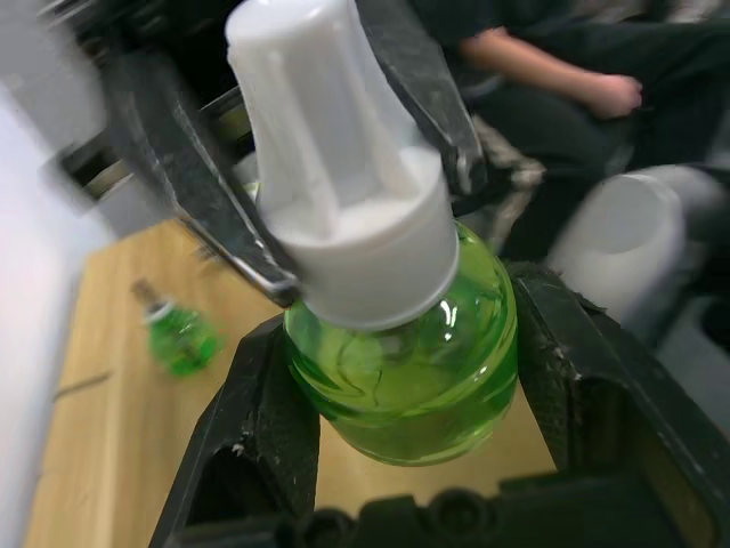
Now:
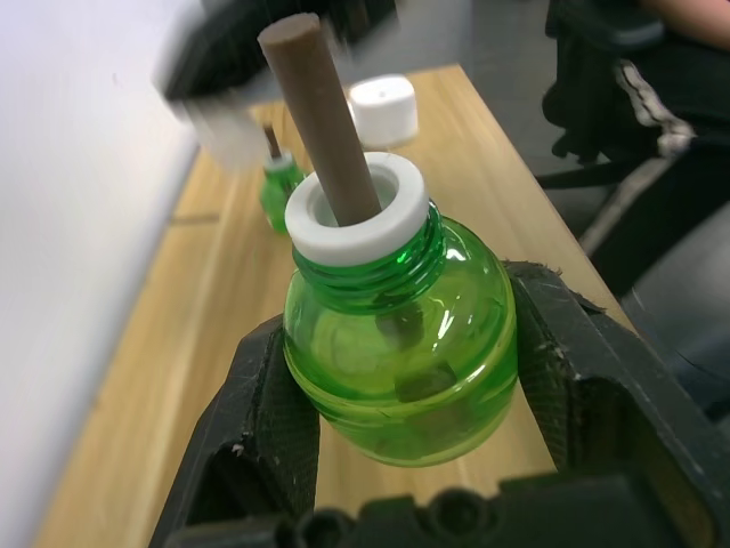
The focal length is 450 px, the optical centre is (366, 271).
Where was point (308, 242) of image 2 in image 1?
moved
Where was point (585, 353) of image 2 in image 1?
on the gripper
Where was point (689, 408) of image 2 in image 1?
on the gripper
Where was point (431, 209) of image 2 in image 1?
moved
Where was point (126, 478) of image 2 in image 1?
out of view
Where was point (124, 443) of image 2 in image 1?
out of view
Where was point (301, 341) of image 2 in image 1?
on the gripper
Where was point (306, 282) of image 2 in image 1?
moved
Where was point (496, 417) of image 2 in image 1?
on the gripper
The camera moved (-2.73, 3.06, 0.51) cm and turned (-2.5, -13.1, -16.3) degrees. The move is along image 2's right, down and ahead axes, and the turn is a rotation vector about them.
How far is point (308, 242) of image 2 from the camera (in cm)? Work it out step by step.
In image 1: it moved, so can't triangulate
Depth by eye ≈ 6.7 cm
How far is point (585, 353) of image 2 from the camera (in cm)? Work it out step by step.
In image 1: it moves with the camera, so can't triangulate
Depth by eye ≈ 6.4 cm
